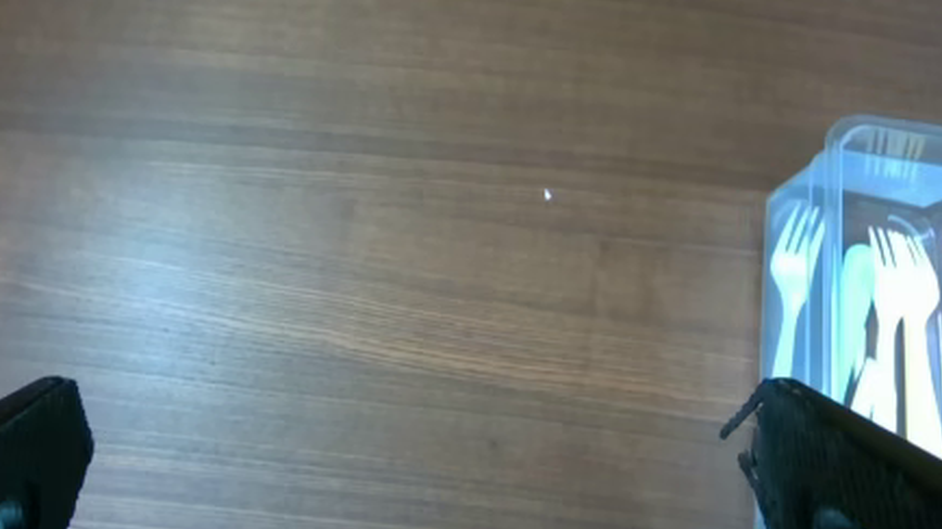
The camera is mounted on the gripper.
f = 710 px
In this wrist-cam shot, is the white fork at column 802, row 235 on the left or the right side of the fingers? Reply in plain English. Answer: Should be right.
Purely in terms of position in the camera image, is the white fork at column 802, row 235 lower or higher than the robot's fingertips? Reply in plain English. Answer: In the camera image, the white fork at column 802, row 235 appears higher than the robot's fingertips.
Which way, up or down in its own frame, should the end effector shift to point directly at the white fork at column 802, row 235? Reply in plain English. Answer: You'd move down.
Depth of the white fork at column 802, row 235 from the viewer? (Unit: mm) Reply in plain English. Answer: 465 mm or so.
